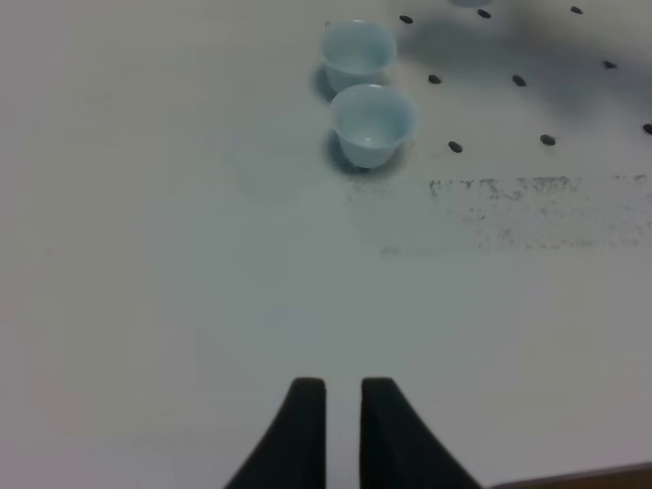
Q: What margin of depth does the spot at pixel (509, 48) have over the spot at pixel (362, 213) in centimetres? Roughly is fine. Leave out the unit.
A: 11
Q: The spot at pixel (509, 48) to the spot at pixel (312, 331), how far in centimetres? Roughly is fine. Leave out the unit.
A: 31
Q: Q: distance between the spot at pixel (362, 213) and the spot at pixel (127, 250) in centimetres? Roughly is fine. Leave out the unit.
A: 15
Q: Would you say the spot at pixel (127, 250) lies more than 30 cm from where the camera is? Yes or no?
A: Yes
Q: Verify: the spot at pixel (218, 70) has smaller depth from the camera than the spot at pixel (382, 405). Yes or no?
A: No
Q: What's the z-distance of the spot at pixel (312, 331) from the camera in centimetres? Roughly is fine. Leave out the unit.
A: 36
